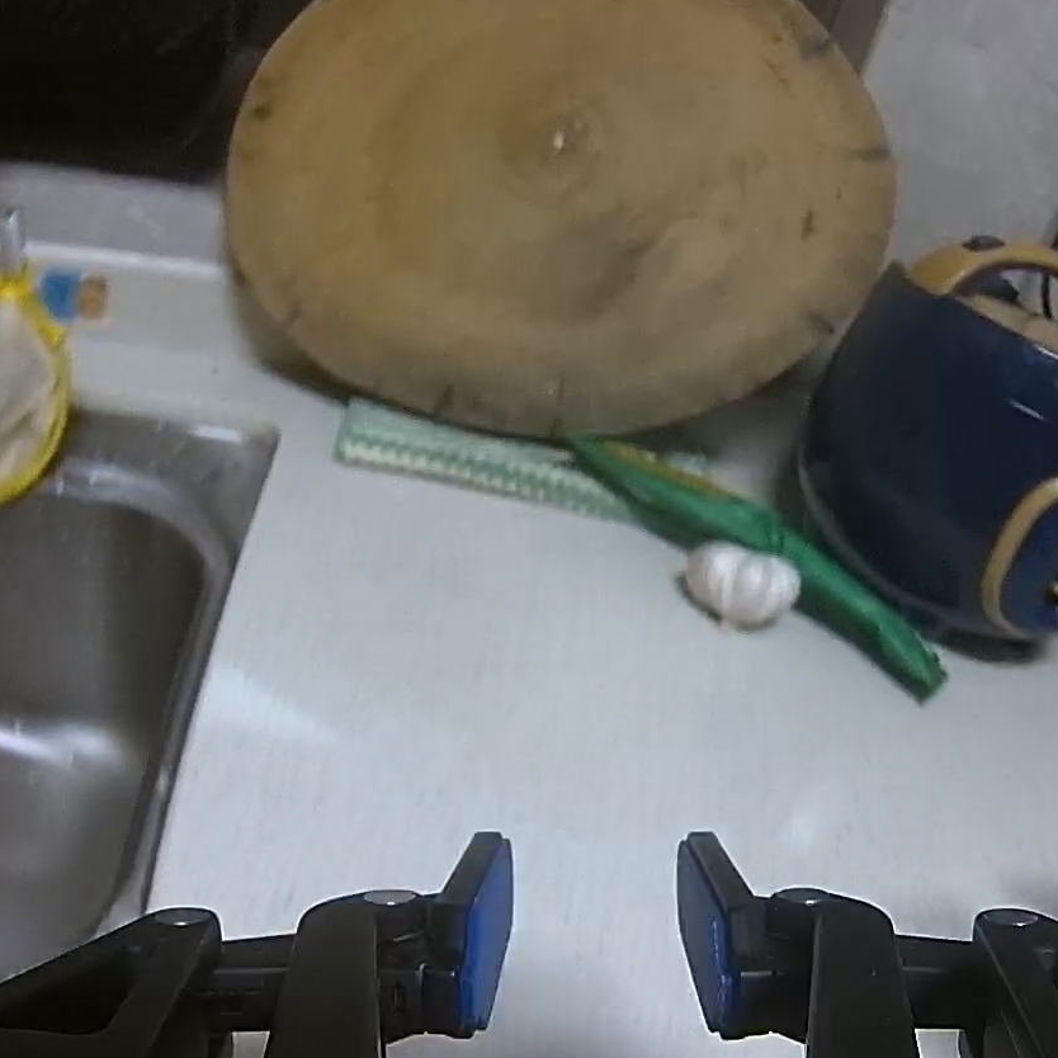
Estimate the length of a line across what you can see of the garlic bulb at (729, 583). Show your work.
Actual span ≈ 5.6 cm
Edges: (684, 570), (793, 603)
Span in the image = √((793 - 684)² + (603 - 570)²) = 114 px
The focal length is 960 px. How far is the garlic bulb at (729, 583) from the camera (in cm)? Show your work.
Depth = focal length · actual span / span in the image = 960 · 5.6 / 114 = 47.2 cm
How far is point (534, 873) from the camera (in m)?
0.312
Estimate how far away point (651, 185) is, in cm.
51.5
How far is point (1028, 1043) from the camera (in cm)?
6.9
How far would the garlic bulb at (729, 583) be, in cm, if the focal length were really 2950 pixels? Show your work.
Depth = focal length · actual span / span in the image = 2950 · 5.6 / 114 = 144.9 cm
